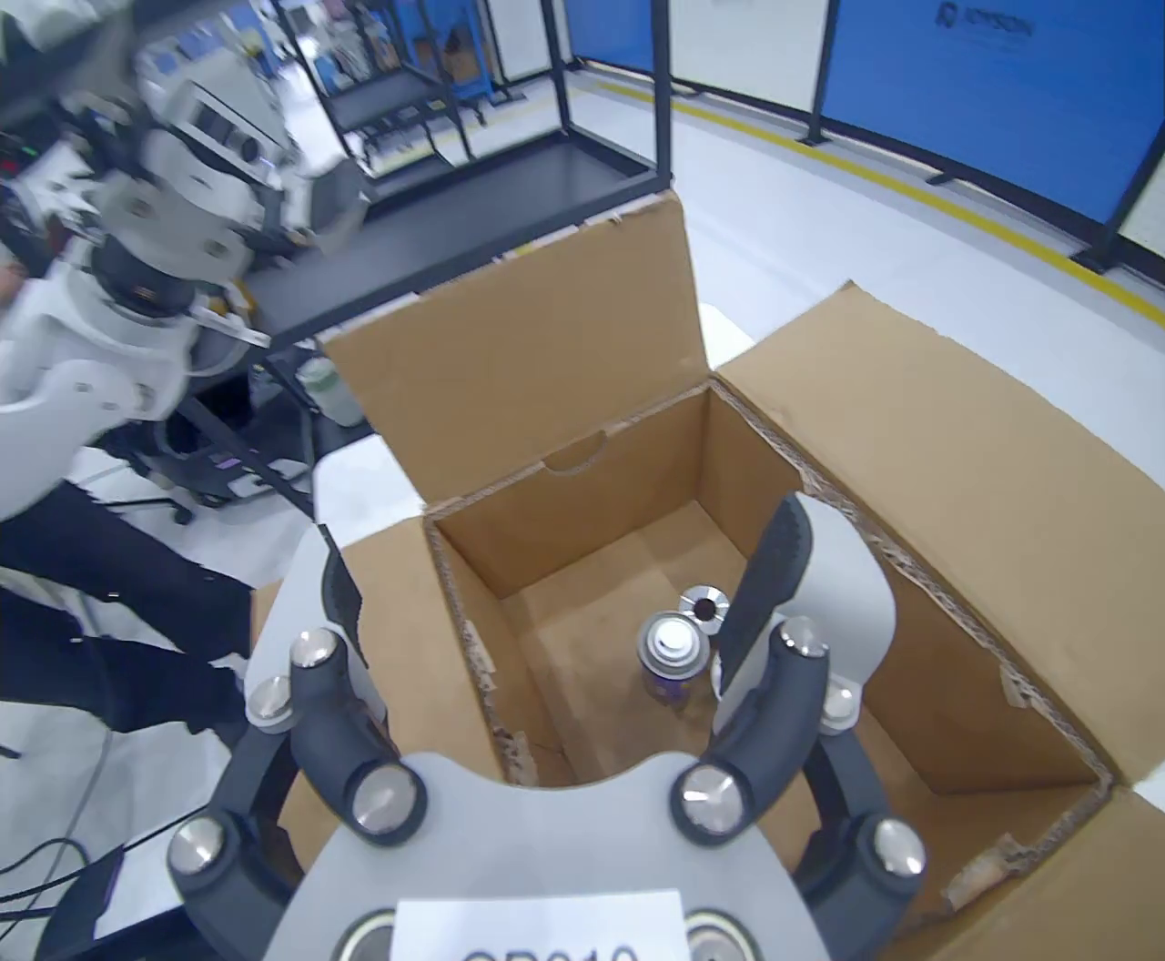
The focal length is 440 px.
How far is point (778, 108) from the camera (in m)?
2.369
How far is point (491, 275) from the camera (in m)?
0.254
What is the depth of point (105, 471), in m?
1.735
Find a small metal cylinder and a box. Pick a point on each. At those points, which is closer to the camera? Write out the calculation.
Small metal cylinder: pixel (673, 649), depth ≈ 26.7 cm
Box: pixel (548, 399), depth ≈ 29.7 cm
Compare the depths: 26.7 < 29.7
Closer to the camera: small metal cylinder
